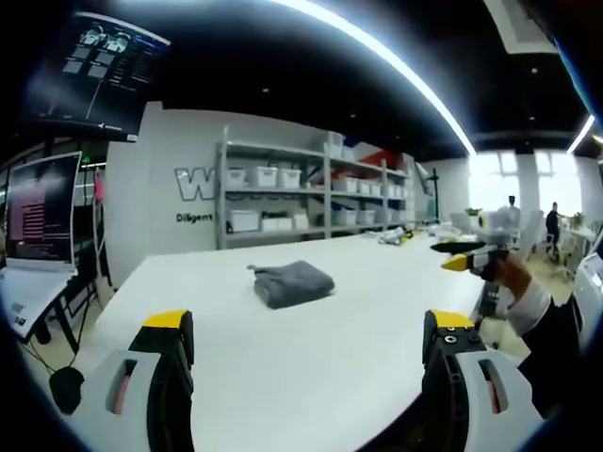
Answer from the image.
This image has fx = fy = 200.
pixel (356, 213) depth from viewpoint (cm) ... 358
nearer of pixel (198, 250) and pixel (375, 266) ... pixel (375, 266)
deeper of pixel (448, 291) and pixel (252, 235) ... pixel (252, 235)
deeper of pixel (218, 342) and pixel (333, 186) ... pixel (333, 186)
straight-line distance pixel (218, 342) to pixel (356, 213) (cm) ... 349
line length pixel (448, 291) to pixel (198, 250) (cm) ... 283
